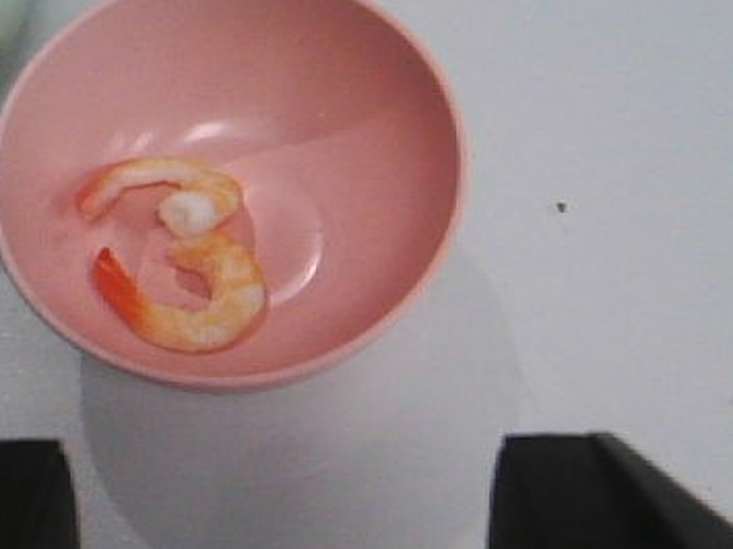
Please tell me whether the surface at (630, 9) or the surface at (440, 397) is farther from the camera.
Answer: the surface at (630, 9)
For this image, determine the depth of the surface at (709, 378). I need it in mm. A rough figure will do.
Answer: approximately 326 mm
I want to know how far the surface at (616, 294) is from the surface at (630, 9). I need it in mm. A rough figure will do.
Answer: approximately 114 mm
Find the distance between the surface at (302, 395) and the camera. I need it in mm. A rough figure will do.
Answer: approximately 318 mm
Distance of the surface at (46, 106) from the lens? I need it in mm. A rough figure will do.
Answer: approximately 298 mm
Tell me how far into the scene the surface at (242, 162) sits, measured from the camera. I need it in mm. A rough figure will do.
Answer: approximately 339 mm
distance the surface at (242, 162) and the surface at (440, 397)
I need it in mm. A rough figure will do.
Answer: approximately 101 mm
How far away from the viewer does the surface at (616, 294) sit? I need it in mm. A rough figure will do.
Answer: approximately 336 mm
